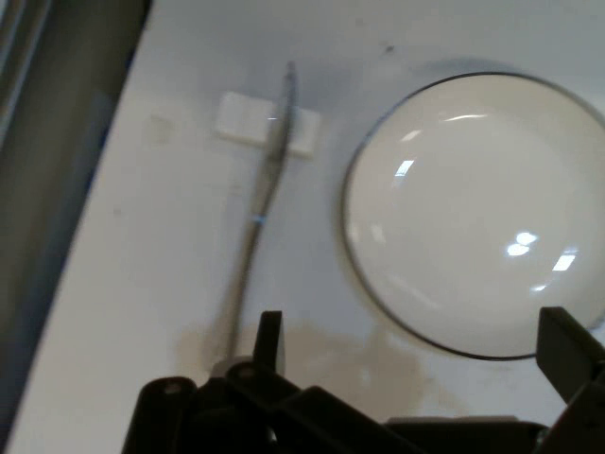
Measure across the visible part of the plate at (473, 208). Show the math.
True size: about 18.3 cm
Edge pixels: (473, 74), (473, 357)
Size in pixels = 357 - 74 = 283 px
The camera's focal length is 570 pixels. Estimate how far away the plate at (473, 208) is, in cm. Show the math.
Distance from the camera = focal length * true size / size in pixels = 570 * 18.3 / 283 = 36.9 cm
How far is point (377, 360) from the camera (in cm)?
39.2
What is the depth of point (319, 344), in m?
0.399
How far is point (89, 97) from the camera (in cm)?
78.6
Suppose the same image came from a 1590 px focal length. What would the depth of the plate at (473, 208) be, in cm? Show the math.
Distance from the camera = focal length * true size / size in pixels = 1590 * 18.3 / 283 = 102.8 cm
